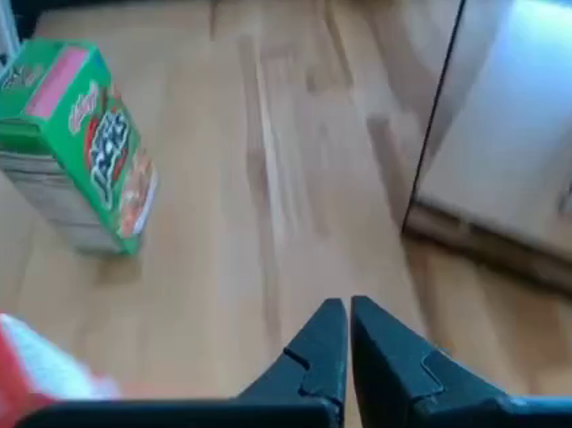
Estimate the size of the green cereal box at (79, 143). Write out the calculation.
True size ≈ 12.3 cm
Edge pixels: (8, 66), (147, 215)
Size in the image = sqrt((147 - 8)^2 + (215 - 66)^2) = 204 px
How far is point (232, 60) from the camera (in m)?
0.42
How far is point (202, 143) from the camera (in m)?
0.36
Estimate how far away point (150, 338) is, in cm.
27.5
